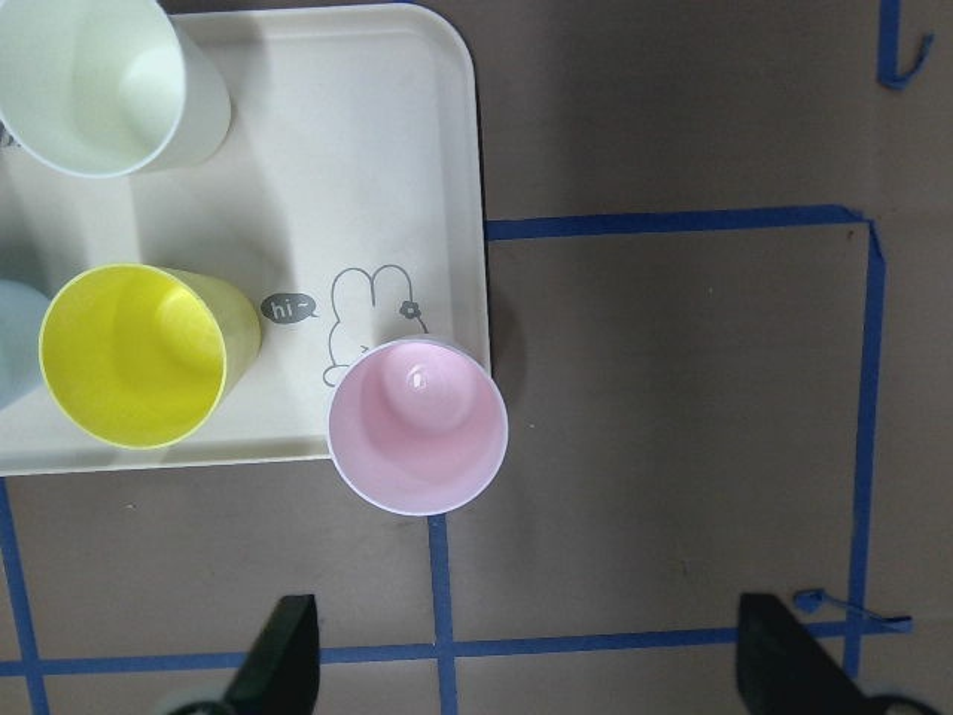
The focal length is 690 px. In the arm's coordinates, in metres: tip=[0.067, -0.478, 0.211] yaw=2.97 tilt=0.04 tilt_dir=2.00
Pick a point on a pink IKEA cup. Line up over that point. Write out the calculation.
Pink IKEA cup: pixel (419, 428)
Going straight down, the gripper lands at: (504, 450)
Gap right in the image ~ -0.043 m
Gap up in the image ~ -0.010 m (as if seen from straight overhead; perspective puts the point's pixel above the landing spot)
Image right, in the arm's axes = (cos(yaw), sin(yaw)) = (cos(2.97), sin(2.97)) = (-0.985, 0.171)
Image up, in the arm's axes = (-sin(yaw), cos(yaw)) = (-0.171, -0.985)
Move = gap right * image right + gap up * image up = -0.043 * (-0.985, 0.171) + (-0.010) * (-0.171, -0.985) = (0.044, 0.002) m
New position = tip + move = (0.067, -0.478) + (0.044, 0.002) = (0.111, -0.476) m
Length of the move = sqrt(0.044**2 + 0.002**2) = 0.044 m
Lined up before moving (within 0.02 m)? 0.044 >= 0.02, so no
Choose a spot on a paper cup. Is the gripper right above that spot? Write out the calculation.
Paper cup: pixel (146, 346)
Going straight down, the gripper lands at: (504, 450)
Gap right in the image ~ -0.173 m
Gap up in the image ~ 0.041 m
Image right, in the arm's axes = (cos(yaw), sin(yaw)) = (cos(2.97), sin(2.97)) = (-0.985, 0.171)
Image up, in the arm's axes = (-sin(yaw), cos(yaw)) = (-0.171, -0.985)
Move = gap right * image right + gap up * image up = -0.173 * (-0.985, 0.171) + 0.041 * (-0.171, -0.985) = (0.163, -0.070) m
New position = tip + move = (0.067, -0.478) + (0.163, -0.070) = (0.230, -0.548) m
Length of the move = sqrt(0.163**2 + (-0.070)**2) = 0.177 m
Lined up (within 0.02 m)? 0.177 >= 0.02, so no
